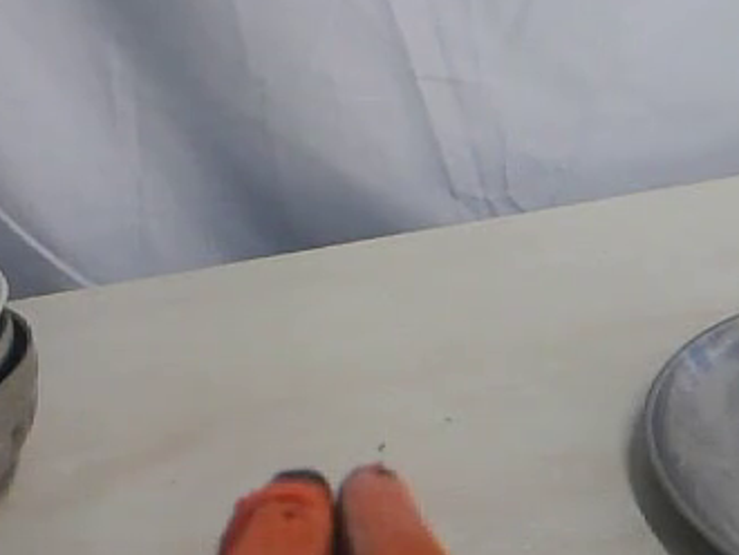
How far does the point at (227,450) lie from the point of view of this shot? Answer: 50.8 centimetres
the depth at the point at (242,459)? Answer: 49.9 centimetres
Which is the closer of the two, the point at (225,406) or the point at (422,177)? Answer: the point at (225,406)
